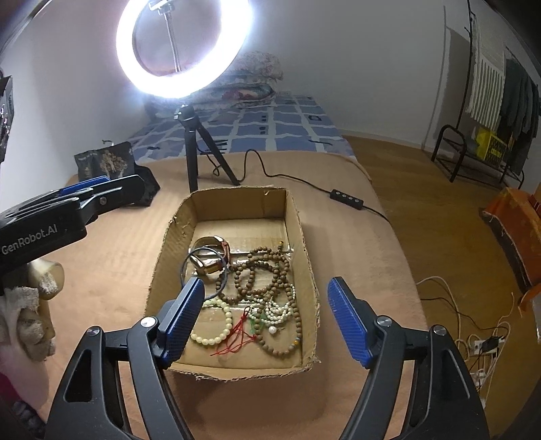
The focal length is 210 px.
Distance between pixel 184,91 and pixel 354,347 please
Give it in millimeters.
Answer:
380
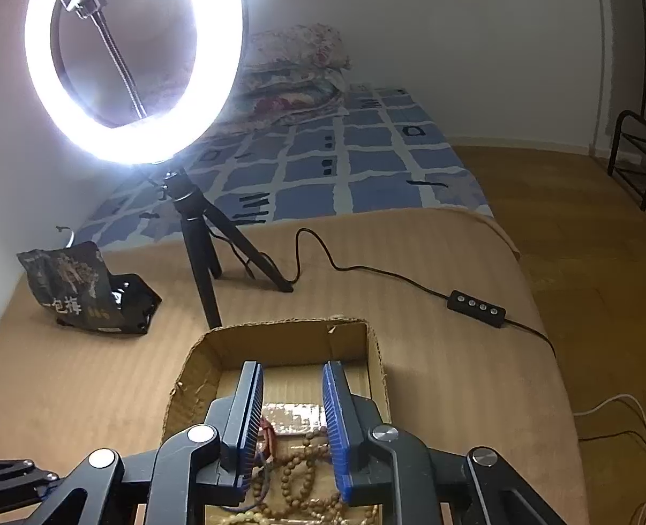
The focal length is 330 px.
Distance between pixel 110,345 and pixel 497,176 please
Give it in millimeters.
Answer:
1425
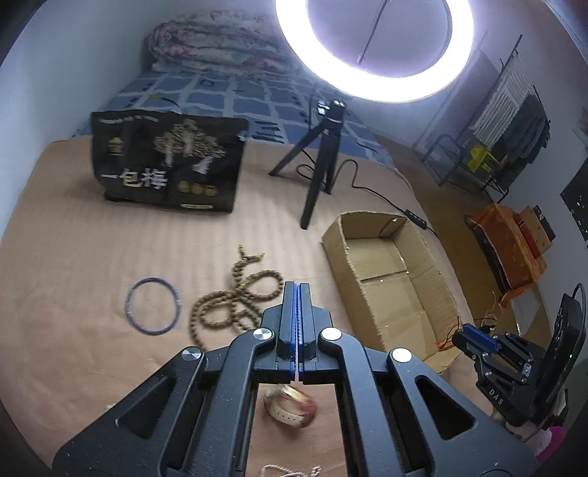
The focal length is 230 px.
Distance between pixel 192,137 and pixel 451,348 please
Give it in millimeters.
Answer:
495
